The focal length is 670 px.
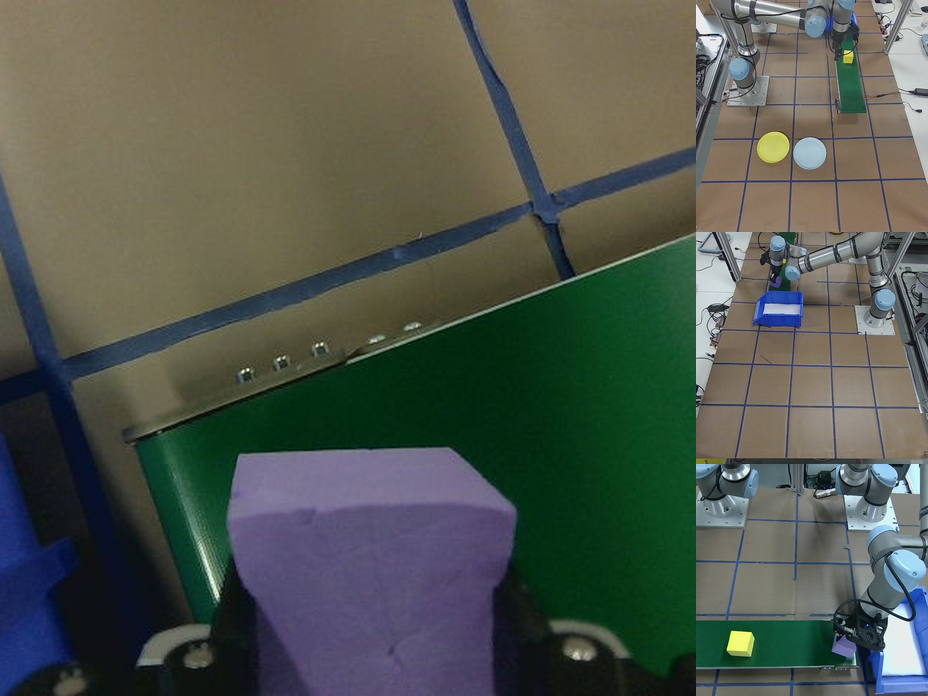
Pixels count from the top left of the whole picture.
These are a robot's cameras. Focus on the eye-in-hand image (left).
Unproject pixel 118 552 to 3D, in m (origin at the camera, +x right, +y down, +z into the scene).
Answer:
(-0.097, 0.087, 0.280)

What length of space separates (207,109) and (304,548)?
24.3cm

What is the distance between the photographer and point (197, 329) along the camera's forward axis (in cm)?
30.0

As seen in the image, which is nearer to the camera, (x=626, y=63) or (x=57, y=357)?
(x=57, y=357)

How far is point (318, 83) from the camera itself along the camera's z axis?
323 mm

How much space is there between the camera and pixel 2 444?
0.890 ft

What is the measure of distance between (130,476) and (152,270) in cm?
9.2

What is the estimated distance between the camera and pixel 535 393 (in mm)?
244

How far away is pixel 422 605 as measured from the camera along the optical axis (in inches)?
5.35

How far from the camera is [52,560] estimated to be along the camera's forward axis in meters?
0.245

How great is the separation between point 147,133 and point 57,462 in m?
0.153

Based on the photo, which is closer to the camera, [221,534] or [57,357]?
[221,534]

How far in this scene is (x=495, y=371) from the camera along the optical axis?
24.3 cm

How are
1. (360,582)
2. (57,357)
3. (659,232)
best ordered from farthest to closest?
(659,232)
(57,357)
(360,582)

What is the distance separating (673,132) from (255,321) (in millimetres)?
233

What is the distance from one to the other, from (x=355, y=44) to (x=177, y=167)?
10.7cm

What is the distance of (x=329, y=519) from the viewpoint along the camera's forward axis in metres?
0.133

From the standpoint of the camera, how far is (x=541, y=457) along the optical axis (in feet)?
0.790

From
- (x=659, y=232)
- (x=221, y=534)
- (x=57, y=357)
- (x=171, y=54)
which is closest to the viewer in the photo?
(x=221, y=534)

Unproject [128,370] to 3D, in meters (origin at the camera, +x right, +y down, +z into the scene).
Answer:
(-0.097, 0.010, 0.292)

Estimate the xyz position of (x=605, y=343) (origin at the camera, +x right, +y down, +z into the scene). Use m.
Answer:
(0.094, -0.002, 0.251)

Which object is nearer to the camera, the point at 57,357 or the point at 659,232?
the point at 57,357
